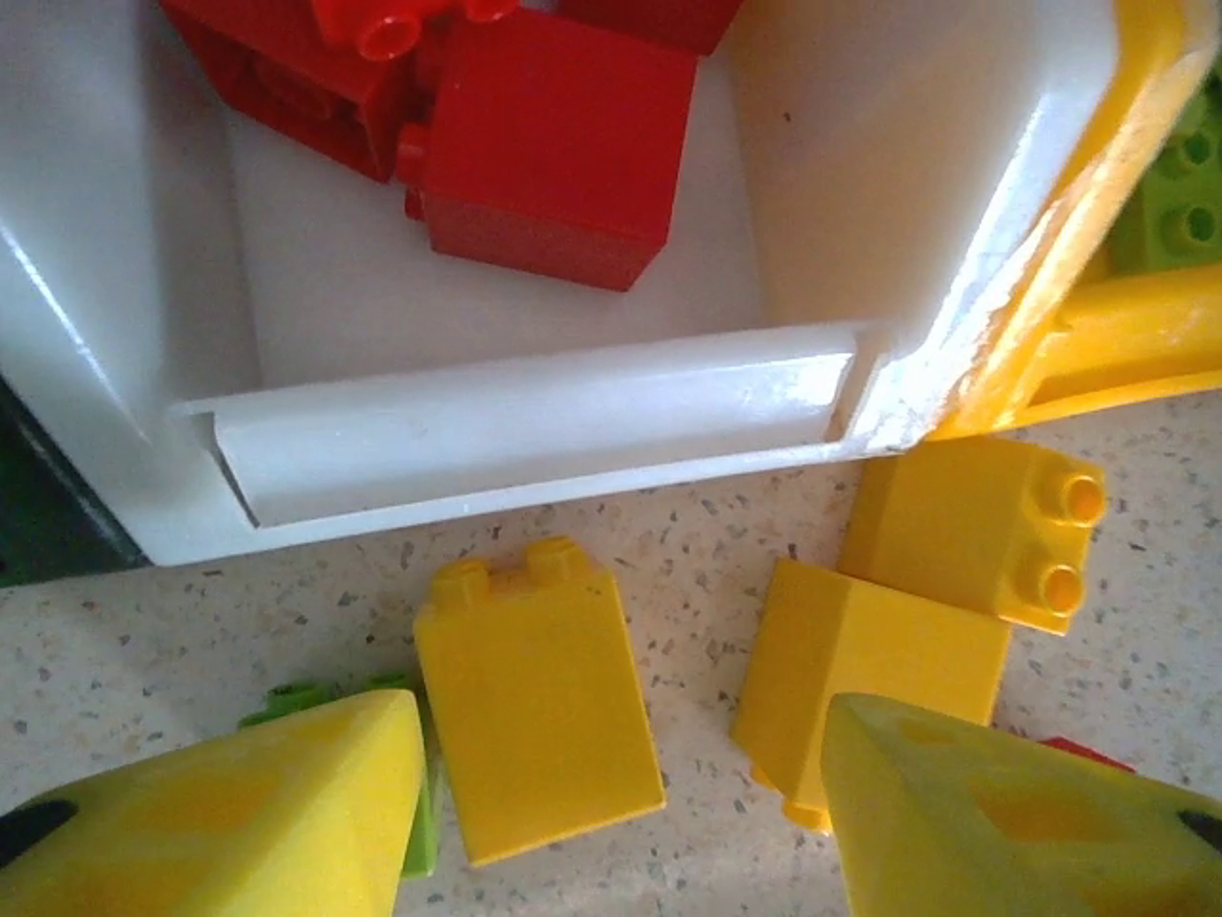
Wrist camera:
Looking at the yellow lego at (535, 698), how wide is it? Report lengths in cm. 3.1 cm
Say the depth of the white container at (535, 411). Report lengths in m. 0.104 m
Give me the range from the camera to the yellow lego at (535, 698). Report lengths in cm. 11.3 cm
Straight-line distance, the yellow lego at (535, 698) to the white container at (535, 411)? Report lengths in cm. 4.4 cm
